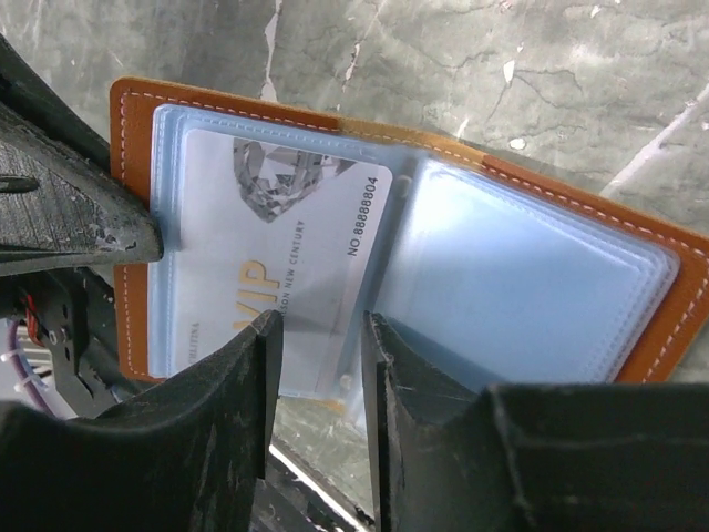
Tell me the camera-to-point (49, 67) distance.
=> 26.9 cm
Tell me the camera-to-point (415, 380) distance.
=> 9.0 cm
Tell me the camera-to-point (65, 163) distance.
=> 12.2 cm
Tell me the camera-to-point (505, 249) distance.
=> 11.8 cm
